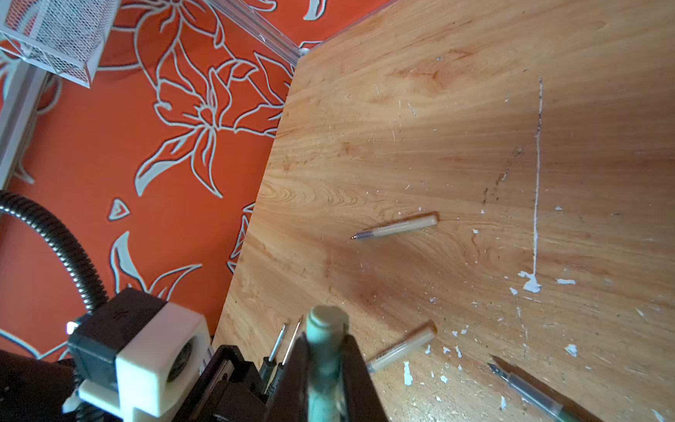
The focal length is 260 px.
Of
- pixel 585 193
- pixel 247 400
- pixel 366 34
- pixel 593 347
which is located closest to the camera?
pixel 247 400

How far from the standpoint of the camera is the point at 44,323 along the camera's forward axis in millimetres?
457

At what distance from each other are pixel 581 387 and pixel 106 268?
70.9cm

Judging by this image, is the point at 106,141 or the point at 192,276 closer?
the point at 106,141

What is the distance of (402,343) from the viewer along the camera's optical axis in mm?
270

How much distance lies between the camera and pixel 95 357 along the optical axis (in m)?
0.103

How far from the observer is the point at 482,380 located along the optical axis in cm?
22.5

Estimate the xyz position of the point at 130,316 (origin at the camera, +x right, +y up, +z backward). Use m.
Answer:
(-0.095, -0.045, -0.115)

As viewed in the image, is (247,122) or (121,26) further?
(247,122)

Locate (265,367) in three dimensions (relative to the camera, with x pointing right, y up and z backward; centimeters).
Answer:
(-11.4, -23.0, -41.2)

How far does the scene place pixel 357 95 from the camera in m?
0.443

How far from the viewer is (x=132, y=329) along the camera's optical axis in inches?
4.39

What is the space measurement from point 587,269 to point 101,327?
0.966 ft

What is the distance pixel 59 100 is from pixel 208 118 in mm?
249

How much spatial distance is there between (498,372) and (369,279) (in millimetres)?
151

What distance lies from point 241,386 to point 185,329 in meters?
0.077

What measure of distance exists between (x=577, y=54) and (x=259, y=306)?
54.4 centimetres

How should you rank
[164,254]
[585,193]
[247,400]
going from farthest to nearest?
[164,254]
[585,193]
[247,400]

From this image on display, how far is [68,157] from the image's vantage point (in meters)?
0.449

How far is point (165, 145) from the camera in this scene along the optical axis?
54.3 centimetres

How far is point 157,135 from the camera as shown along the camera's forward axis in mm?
532

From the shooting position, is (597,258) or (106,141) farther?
(106,141)

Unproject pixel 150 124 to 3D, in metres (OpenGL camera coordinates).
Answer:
(-0.395, 0.171, -0.522)
